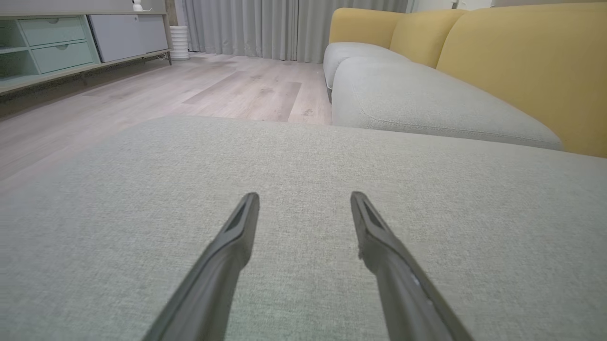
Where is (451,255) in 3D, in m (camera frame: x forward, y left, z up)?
(0.171, -0.111, -0.055)

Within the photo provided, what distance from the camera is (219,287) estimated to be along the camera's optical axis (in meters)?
0.065

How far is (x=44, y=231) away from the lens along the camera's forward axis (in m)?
0.172

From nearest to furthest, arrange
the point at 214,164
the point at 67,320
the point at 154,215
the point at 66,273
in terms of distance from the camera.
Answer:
the point at 67,320 < the point at 66,273 < the point at 154,215 < the point at 214,164

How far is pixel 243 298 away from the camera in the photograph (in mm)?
140

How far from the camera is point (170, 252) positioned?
16.3cm

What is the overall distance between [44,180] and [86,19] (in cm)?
201.9

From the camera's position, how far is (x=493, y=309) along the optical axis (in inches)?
5.55

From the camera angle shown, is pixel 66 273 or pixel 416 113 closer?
pixel 66 273

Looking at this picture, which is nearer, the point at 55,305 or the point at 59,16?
the point at 55,305

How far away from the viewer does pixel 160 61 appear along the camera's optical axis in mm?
2570

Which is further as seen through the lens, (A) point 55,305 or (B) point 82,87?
(B) point 82,87

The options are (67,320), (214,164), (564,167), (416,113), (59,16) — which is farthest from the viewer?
(59,16)

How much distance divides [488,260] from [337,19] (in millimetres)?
2852

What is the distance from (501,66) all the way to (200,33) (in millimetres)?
3555

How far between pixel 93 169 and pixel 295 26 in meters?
3.458

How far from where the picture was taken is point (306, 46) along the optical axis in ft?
10.340

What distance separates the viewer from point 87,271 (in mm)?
148

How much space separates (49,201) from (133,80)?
2209 mm

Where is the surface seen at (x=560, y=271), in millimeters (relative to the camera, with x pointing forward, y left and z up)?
(164, -193, -68)

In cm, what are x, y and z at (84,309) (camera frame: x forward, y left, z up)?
(13.0, 13.0, -7.6)

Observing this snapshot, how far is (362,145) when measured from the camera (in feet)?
1.051

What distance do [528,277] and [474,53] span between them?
1.282 m
